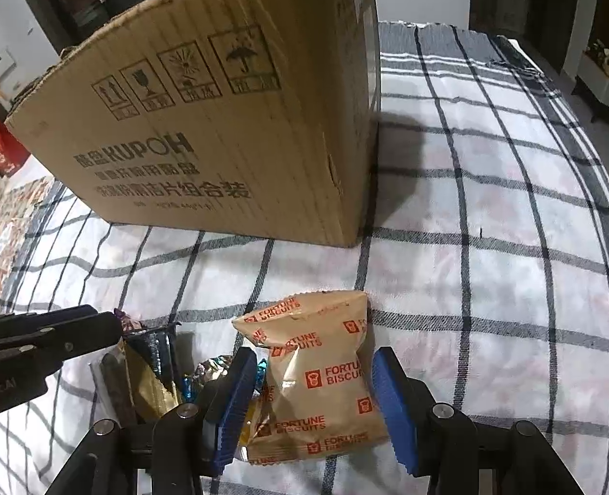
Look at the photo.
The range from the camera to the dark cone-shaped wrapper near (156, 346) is 14.5 centimetres.
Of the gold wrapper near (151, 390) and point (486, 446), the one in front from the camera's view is point (486, 446).
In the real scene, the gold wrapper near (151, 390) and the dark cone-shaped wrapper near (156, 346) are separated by 2.5 centimetres, point to point.
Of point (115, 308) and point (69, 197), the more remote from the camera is point (69, 197).
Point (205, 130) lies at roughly 10.6 centimetres from the camera.
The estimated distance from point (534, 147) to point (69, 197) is 52.2 centimetres.
